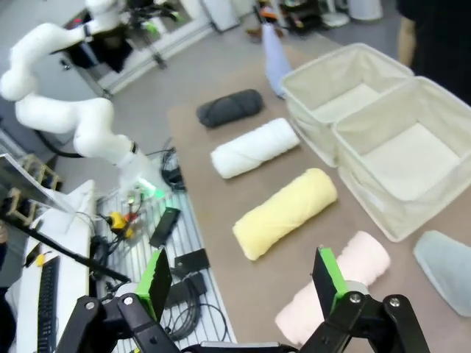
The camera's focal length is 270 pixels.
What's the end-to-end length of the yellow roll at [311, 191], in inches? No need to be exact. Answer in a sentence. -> Physically, the yellow roll at [311, 191] is about 9 in in length.
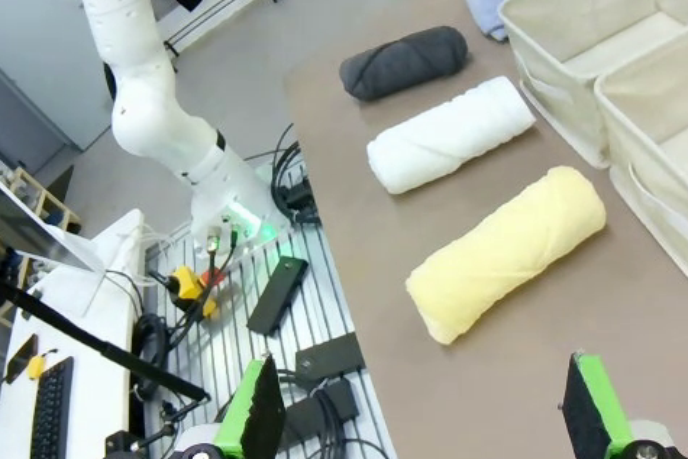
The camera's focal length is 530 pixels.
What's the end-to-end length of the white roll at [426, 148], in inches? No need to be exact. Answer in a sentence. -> Physically, the white roll at [426, 148] is about 8 in in length.
